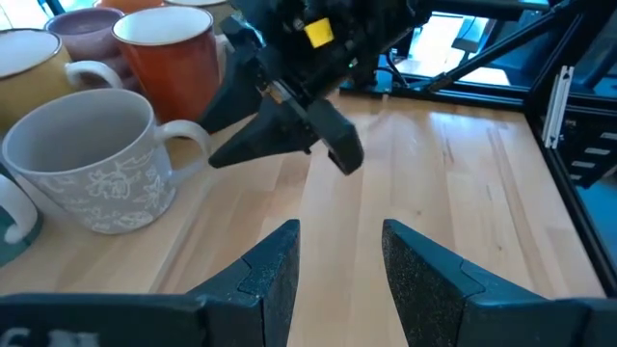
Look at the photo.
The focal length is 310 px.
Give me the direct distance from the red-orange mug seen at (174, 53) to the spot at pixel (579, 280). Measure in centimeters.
Approximately 57 centimeters.
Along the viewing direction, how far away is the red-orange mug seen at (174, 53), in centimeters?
Approximately 27 centimeters.
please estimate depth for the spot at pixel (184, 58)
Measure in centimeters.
Approximately 28 centimeters.
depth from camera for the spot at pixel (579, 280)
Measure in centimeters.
Approximately 42 centimeters.
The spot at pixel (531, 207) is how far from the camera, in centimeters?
Approximately 50 centimeters.
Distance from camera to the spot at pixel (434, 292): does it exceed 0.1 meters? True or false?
False.
